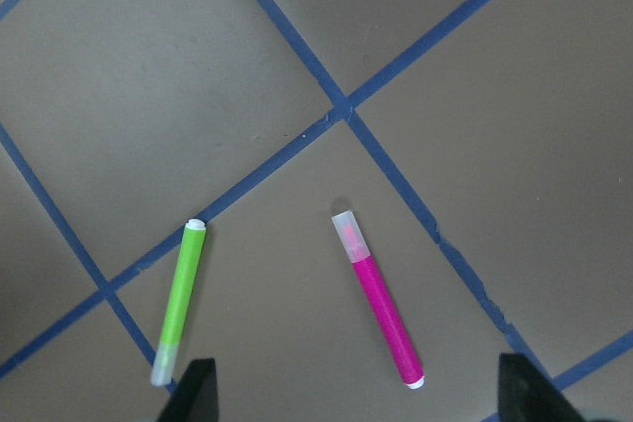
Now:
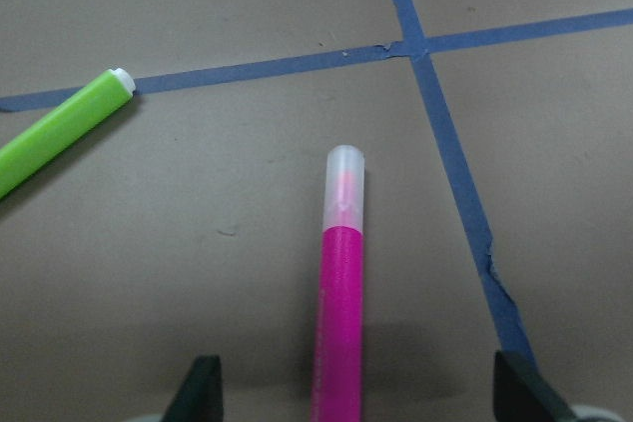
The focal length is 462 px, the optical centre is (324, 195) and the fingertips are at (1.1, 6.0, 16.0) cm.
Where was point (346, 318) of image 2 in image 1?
[385, 308]
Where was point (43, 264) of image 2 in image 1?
[233, 345]
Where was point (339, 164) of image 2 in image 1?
[341, 223]
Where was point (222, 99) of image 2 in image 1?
[253, 204]
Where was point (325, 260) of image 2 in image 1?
[361, 283]
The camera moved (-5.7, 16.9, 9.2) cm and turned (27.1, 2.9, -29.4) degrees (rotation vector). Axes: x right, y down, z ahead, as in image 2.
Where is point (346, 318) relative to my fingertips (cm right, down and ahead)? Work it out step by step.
Match in image 1: (385, 308)
Lens distortion: small
Without the rotation = (385, 308) rotated by (-27.1, -2.9, 29.4) degrees = (228, 598)
Disparity in y = 598 - 318 = 280 px
Pixels from centre = 598 - 195 = 403 px
Depth = (focal length * move down - pixels from centre * move ahead) / disparity = (462 * 16.9 - 403 * 9.2) / 280 = (7807.8 - 3707.6) / 280 = 4100.2 / 280 = 14.6 cm
Right of the camera = (x - centre x) * depth / focal length = (346 - 324) * 14.6 / 462 = 0.7 cm
Down from the camera = (y - centre y) * depth / focal length = (318 - 195) * 14.6 / 462 = 3.9 cm
Offset = (right, down, depth) - fingertips = (0.7, 3.9, 14.6) - (1.1, 6.0, 16.0) = (-0.4, -2.1, -1.4) cm
Would the fingertips close on that exact spot? no
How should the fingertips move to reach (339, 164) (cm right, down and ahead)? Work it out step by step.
Match in image 1: (341, 223)
Lens distortion: small
Without the rotation = (341, 223) rotated by (-27.1, -2.9, 29.4) degrees = (239, 456)
Disparity in y = 456 - 164 = 292 px
Pixels from centre = 456 - 195 = 261 px
Depth = (focal length * move down - pixels from centre * move ahead) / disparity = (462 * 16.9 - 261 * 9.2) / 292 = (7807.8 - 2401.2) / 292 = 5406.6 / 292 = 18.5 cm
Right of the camera = (x - centre x) * depth / focal length = (339 - 324) * 18.5 / 462 = 0.6 cm
Down from the camera = (y - centre y) * depth / focal length = (164 - 195) * 18.5 / 462 = -1.2 cm
Offset = (right, down, depth) - fingertips = (0.6, -1.2, 18.5) - (1.1, 6.0, 16.0) = (-0.5, -7.2, 2.5) cm
Would the fingertips close on that exact spot? no
